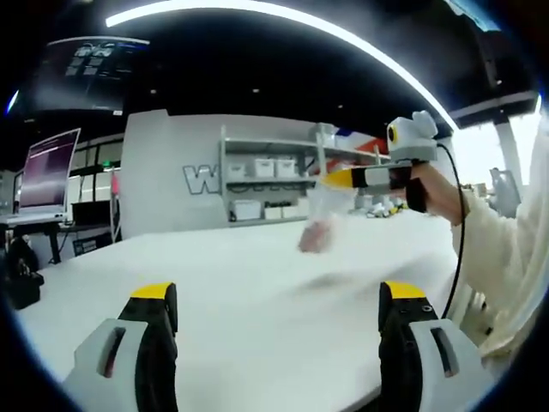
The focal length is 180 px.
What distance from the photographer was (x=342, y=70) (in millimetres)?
2325

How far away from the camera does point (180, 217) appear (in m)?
2.338

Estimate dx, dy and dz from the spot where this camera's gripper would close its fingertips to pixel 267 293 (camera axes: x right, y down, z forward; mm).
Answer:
(-9, 44, 58)

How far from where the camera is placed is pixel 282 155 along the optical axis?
300.2cm

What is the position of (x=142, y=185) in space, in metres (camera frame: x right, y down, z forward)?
(-1.999, -0.311, 2.165)

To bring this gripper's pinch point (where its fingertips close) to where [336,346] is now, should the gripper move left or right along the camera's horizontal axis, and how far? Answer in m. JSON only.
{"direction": "right", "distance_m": 0.041}

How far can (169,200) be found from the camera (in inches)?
90.52

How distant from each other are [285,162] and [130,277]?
103.89 inches

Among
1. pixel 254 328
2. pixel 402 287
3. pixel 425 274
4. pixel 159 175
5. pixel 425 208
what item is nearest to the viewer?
pixel 402 287

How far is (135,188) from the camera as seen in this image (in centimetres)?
212.5

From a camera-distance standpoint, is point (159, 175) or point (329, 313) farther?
point (159, 175)

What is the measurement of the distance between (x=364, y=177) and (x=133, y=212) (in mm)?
2914

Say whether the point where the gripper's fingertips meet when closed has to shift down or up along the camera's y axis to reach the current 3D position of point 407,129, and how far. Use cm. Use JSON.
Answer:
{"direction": "up", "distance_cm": 15.9}

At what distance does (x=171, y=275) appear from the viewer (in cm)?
22.9

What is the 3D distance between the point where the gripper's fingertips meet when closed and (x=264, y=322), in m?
0.043

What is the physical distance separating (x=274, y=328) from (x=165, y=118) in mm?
3254

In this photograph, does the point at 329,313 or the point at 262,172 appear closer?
the point at 329,313

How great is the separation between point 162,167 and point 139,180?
0.432 meters

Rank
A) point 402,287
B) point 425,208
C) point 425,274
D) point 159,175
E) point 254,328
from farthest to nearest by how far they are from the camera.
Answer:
point 159,175 > point 425,208 > point 425,274 > point 254,328 > point 402,287

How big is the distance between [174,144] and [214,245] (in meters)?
2.588

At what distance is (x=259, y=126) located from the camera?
2972 mm

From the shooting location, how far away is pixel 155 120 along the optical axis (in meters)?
2.260

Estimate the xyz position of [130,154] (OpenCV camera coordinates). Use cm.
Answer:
(-231.9, -81.9, 211.1)

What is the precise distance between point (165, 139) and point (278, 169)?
185.2cm

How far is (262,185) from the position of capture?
280.2cm

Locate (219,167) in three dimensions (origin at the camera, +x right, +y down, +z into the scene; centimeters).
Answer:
(-87.6, -58.5, 260.9)
